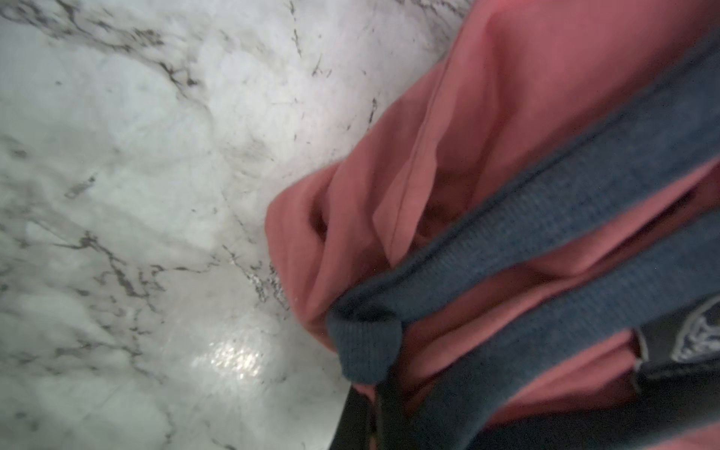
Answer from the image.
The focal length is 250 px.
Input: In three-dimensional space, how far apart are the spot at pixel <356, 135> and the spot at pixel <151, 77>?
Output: 3.2 inches.
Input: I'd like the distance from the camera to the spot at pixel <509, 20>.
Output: 2.8 inches.
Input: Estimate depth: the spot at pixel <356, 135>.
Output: 4.3 inches.
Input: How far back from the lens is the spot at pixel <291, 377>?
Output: 4.0 inches.
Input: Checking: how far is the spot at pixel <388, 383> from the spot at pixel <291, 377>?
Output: 1.7 inches.
